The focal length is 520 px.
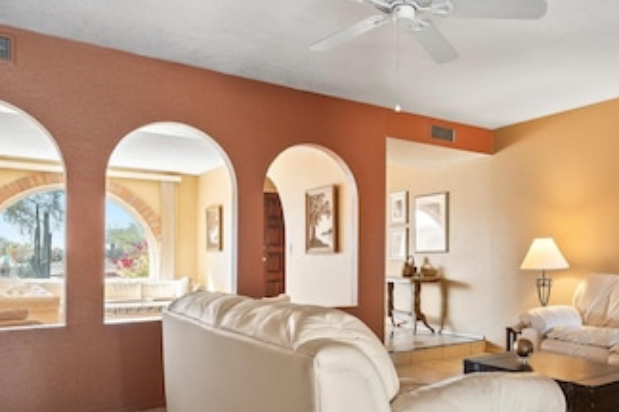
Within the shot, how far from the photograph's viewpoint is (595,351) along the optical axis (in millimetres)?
3477

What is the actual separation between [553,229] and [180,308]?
13.5ft

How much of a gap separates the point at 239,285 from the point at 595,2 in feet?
10.9

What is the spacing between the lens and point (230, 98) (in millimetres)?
4651

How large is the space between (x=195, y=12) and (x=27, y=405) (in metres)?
2.80

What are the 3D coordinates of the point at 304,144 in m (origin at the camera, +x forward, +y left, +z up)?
(4.95, 0.00, 0.55)

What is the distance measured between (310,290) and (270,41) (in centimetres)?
343

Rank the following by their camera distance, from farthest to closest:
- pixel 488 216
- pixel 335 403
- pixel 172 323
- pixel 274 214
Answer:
pixel 274 214, pixel 488 216, pixel 172 323, pixel 335 403

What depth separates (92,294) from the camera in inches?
160

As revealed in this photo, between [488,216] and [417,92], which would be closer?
[417,92]

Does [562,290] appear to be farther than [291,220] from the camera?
No

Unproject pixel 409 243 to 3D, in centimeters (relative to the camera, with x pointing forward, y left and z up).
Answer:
(726, -146, -54)

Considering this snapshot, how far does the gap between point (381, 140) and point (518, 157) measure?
169 cm

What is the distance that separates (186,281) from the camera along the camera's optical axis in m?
8.69

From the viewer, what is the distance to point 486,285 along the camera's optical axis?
5.98m

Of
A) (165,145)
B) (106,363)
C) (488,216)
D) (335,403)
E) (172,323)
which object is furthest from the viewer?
(165,145)

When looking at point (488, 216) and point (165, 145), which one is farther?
point (165, 145)

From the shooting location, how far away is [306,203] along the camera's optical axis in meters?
6.68

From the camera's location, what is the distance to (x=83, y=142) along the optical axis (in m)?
4.14

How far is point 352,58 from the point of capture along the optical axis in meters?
4.07

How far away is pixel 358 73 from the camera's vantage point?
4409 millimetres

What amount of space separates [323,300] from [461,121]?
261cm

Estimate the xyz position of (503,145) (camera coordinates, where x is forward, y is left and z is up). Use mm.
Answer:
(5918, -2311, 712)
